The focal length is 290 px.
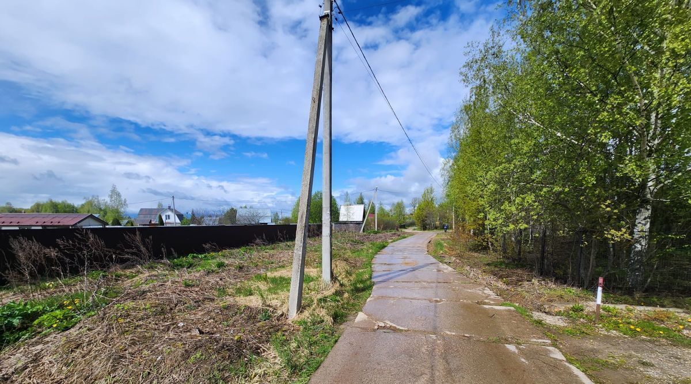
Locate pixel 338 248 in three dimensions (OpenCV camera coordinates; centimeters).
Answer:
(-43, 337, 1711)

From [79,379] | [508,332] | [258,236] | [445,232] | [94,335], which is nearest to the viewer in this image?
[79,379]

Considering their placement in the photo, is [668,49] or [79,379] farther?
[668,49]

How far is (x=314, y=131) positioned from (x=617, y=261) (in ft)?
32.4

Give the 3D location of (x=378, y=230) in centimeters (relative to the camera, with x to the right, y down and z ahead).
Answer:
(474, 549, 4131)

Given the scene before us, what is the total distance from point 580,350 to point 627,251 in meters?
6.08

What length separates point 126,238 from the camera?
10.6 m

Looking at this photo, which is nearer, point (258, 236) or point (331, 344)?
point (331, 344)

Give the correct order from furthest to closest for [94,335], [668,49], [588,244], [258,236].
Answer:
[258,236], [588,244], [668,49], [94,335]

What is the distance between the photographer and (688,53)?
238 inches

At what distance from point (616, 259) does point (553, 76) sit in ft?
19.1

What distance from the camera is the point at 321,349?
4242 mm

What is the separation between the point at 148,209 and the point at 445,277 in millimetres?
66671

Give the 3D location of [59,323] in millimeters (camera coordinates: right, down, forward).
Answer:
(-4200, 1929, 4227)

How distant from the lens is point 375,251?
1756 centimetres

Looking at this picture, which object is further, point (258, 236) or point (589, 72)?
point (258, 236)

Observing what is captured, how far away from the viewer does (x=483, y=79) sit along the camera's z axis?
14227mm

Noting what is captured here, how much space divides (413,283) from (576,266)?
516 centimetres

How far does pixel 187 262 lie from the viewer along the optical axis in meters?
10.9

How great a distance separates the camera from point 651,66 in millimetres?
6445

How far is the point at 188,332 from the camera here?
165 inches

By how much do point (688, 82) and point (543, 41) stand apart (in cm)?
385

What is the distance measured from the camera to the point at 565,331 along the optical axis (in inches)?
201
